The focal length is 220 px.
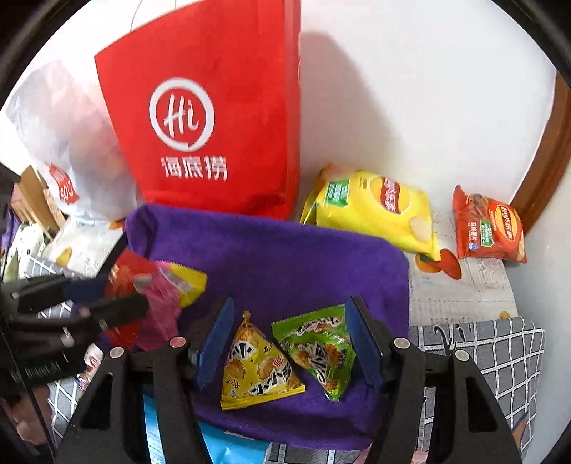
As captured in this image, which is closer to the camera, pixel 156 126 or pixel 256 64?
pixel 256 64

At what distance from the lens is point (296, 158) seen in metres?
0.257

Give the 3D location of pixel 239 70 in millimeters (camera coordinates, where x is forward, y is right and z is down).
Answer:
(136, -41, -140)

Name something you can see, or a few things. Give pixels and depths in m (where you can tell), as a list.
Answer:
- red Hi bag (210,117): 0.175 m
- green triangular packet (317,346): 0.147 m
- yellow triangular packet (255,371): 0.136 m
- purple cloth (285,257): 0.242 m
- red-orange chip bag (489,228)
- white plastic bag (67,132)

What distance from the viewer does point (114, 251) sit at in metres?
0.218

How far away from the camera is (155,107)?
166 mm

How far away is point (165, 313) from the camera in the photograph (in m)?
0.160

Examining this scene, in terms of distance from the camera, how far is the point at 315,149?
30.1 centimetres

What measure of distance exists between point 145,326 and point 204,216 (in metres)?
0.149

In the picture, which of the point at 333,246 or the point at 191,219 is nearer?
the point at 333,246

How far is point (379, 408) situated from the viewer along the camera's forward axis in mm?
123

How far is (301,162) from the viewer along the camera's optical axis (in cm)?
32.0

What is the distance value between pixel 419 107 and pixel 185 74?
0.286m

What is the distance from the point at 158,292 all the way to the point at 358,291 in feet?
0.628

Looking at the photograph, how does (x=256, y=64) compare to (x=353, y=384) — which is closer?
(x=256, y=64)

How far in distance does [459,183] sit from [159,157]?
1.501 feet

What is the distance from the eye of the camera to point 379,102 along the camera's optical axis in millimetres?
232

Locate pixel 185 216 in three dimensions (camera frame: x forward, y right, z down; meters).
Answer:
(0.255, -0.131, -0.033)
